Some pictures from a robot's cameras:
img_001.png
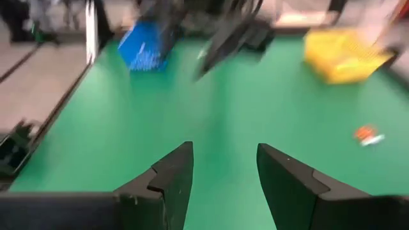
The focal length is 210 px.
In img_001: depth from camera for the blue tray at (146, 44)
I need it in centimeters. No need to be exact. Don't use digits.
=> fifty-eight centimetres
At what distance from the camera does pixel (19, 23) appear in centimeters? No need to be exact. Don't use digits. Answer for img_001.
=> fifty-eight centimetres
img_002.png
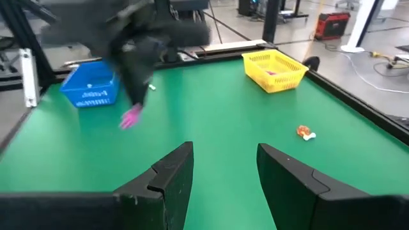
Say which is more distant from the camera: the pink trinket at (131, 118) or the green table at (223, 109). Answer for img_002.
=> the green table
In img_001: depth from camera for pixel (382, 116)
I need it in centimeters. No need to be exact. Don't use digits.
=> thirty-eight centimetres
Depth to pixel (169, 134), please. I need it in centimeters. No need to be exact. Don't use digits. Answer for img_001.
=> thirty-five centimetres
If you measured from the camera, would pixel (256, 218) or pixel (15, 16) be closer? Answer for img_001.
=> pixel (256, 218)
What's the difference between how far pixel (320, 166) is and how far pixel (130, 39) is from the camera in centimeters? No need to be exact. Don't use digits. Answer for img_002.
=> ten centimetres
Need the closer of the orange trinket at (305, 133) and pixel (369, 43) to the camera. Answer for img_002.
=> the orange trinket at (305, 133)
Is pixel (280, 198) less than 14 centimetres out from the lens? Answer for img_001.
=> yes
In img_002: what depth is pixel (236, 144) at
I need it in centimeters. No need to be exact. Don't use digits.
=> thirty-eight centimetres
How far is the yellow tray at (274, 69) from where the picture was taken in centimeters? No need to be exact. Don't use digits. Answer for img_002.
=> sixty-two centimetres
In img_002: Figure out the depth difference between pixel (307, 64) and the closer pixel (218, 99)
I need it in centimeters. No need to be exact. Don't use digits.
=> ten centimetres
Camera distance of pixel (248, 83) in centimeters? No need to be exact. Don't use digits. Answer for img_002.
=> fifty-eight centimetres
